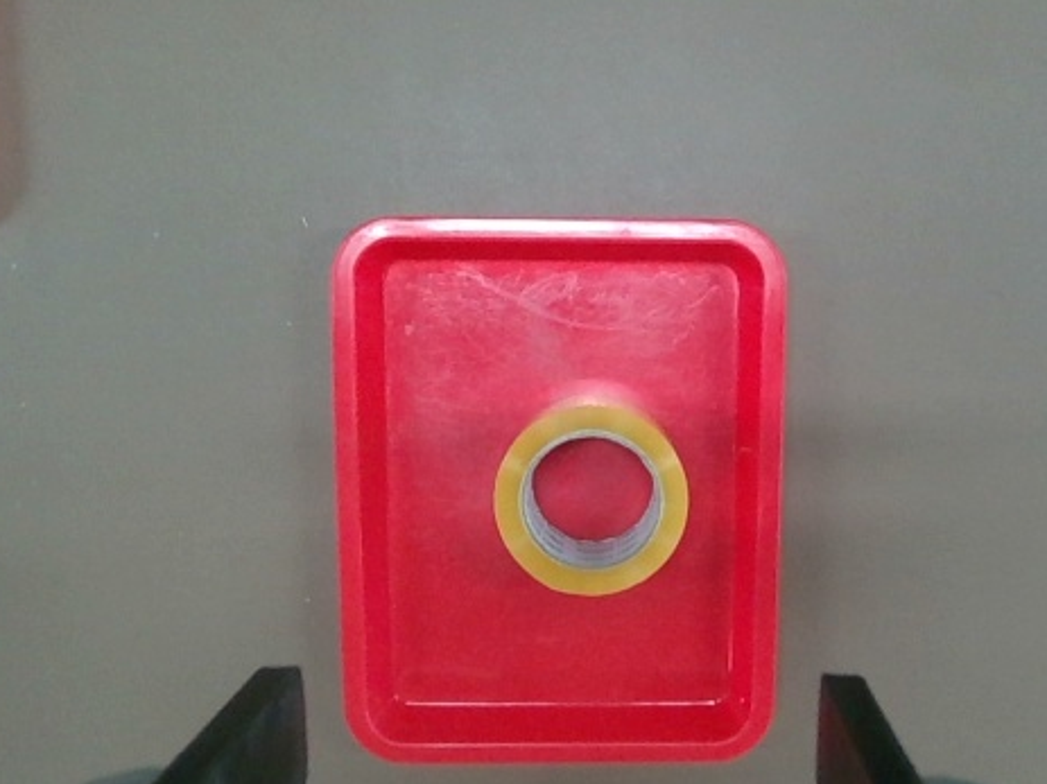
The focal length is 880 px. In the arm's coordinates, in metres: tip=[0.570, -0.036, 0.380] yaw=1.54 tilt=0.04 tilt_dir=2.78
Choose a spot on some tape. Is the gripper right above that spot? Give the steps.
Tape: at (580, 565)
Spot straight below the gripper: (595, 437)
Error right in the image ≈ -0.010 m
Error up in the image ≈ -0.075 m
Image right, in the arm's axes = (cos(yaw), sin(yaw)) = (cos(1.54), sin(1.54)) = (0.031, 1.000)
Image up, in the arm's axes = (-sin(yaw), cos(yaw)) = (-1.000, 0.031)
Move = error right × image right + error up × image up = -0.010 × (0.031, 1.000) + (-0.075) × (-1.000, 0.031) = (0.075, -0.012) m
Target = tip + move = (0.570, -0.036) + (0.075, -0.012) = (0.645, -0.048) m
Length of the move = √(0.075² + (-0.012)²) = 0.076 m
Lined up (within 0.02 m)? 0.076 ≥ 0.02, so no
